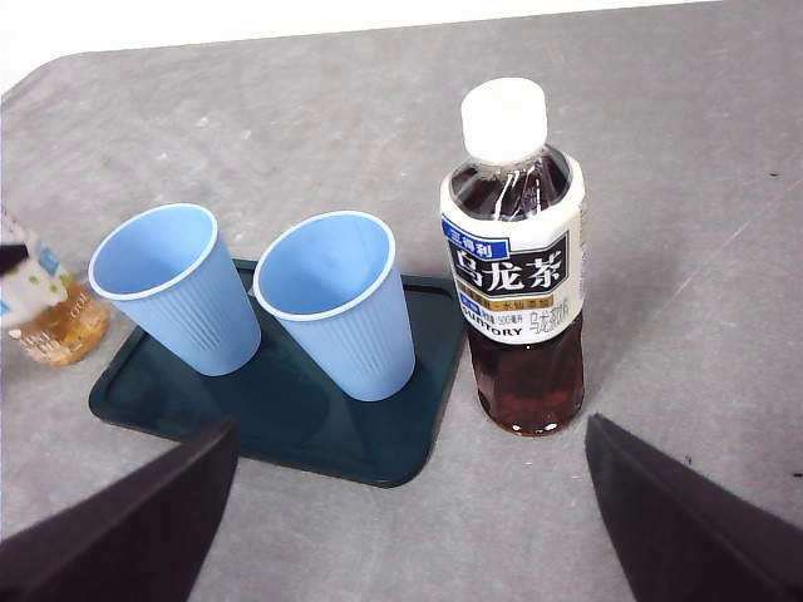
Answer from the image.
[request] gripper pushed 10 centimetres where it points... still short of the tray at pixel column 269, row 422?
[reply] Yes
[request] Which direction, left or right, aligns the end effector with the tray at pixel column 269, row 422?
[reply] left
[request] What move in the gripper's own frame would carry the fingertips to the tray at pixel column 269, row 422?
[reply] Left 9.7 centimetres, then down 14.5 centimetres, then forward 22.4 centimetres
